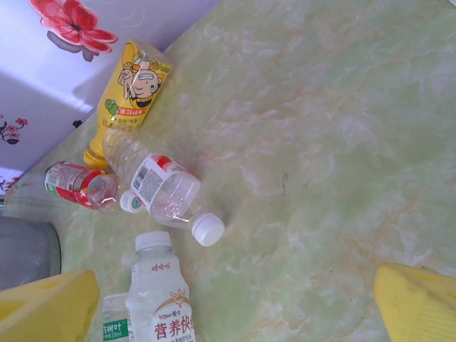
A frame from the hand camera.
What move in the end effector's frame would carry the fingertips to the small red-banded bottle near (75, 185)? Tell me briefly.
It's 23.0 cm left, 11.7 cm down and 29.1 cm forward.
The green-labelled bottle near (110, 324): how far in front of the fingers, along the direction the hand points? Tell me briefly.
Still 14.7 cm.
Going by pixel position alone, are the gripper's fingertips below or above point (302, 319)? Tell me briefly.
The gripper's fingertips appear above point (302, 319) in the picture.
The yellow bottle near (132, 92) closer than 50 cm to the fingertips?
Yes.
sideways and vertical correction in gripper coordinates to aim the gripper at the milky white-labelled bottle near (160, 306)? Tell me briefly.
The gripper should go 7.0 cm left and 16.3 cm down.
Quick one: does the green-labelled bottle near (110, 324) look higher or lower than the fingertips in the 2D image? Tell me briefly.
In the 2D image, the green-labelled bottle near (110, 324) appears lower than the fingertips.
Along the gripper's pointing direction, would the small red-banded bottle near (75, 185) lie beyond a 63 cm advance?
No.
